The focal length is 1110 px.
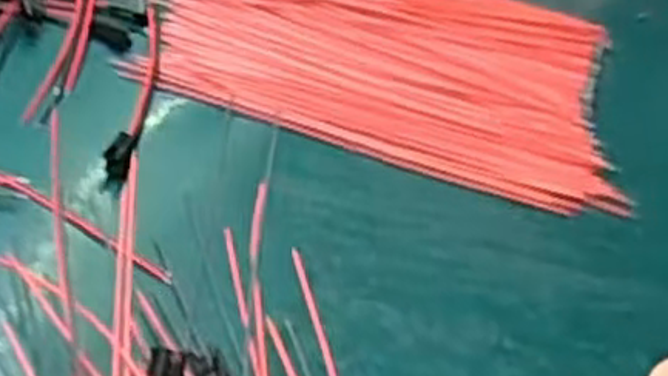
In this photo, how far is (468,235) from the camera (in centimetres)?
39.8

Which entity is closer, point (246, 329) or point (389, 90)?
point (246, 329)

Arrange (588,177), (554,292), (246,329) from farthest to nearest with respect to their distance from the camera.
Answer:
(588,177) > (554,292) > (246,329)

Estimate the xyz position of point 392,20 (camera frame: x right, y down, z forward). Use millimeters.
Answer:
(25, -71, 472)

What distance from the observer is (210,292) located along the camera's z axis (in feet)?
1.150

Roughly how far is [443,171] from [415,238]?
0.043m

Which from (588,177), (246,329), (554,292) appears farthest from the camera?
(588,177)

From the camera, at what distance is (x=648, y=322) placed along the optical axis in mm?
376

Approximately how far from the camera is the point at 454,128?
439mm

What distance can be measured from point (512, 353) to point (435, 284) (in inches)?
1.37

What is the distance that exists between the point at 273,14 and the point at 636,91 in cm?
15.1

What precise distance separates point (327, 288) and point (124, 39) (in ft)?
0.480

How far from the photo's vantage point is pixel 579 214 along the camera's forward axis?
41.4cm

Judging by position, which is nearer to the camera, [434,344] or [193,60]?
[434,344]

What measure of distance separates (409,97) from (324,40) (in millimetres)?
44

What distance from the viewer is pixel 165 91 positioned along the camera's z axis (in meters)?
0.427

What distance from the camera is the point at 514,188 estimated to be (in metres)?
0.420

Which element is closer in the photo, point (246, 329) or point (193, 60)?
point (246, 329)

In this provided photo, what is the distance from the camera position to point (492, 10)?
0.491 m

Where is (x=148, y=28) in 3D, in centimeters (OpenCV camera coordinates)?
(-7.6, -6.6, 45.0)

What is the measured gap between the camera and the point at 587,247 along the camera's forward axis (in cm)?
40.3

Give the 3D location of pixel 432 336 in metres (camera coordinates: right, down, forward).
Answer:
(0.030, 0.046, 0.359)

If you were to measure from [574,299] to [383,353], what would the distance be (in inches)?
2.84
